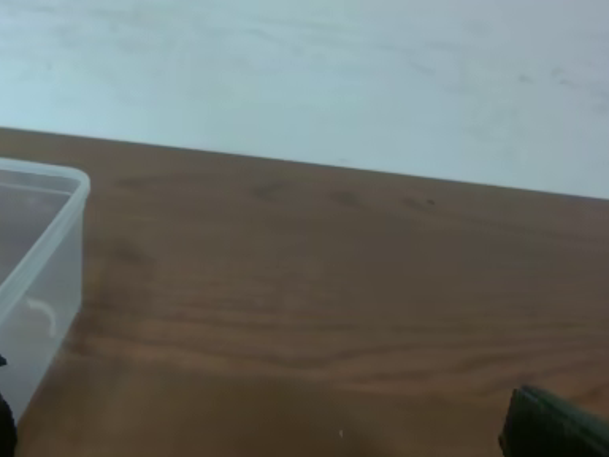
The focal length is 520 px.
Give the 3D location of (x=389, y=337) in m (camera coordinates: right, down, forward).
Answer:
(0.061, 0.080, 0.382)

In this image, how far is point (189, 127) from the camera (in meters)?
0.57

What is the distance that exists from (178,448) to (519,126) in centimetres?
50.0

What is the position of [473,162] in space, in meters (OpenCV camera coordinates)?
(0.193, -0.076, 0.616)

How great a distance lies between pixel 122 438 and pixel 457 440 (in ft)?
0.64

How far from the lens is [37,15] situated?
19.81 inches

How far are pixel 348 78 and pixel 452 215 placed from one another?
7.19 inches

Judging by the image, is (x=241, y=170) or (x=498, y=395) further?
(x=241, y=170)

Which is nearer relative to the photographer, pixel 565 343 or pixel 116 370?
pixel 116 370

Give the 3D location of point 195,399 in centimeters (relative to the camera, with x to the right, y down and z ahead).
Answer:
(-6.6, 10.3, 30.3)

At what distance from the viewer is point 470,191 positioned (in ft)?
2.05

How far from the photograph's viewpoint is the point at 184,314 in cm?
36.4

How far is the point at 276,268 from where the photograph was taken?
431mm

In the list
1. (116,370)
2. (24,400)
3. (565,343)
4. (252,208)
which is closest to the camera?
(24,400)

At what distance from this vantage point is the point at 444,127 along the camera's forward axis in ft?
1.94

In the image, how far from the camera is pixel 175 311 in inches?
14.40

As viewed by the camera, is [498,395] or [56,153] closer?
[498,395]

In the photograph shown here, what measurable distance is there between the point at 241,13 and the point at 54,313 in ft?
1.16

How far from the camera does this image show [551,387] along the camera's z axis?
366 mm

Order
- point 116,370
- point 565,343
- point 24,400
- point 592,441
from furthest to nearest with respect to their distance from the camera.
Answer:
point 565,343
point 116,370
point 24,400
point 592,441

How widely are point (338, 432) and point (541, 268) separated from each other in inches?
11.56

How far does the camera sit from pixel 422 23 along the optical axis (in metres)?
0.53

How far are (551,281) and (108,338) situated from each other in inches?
15.13
